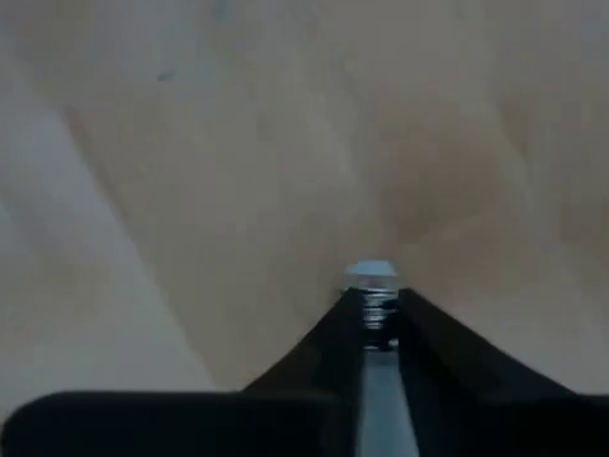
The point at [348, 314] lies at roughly 86 mm from the camera.
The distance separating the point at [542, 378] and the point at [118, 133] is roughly 141 mm.
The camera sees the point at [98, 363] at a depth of 169 mm.
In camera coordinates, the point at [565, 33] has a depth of 99 mm.
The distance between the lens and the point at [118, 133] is 144 mm.
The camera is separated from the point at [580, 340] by 112 mm.
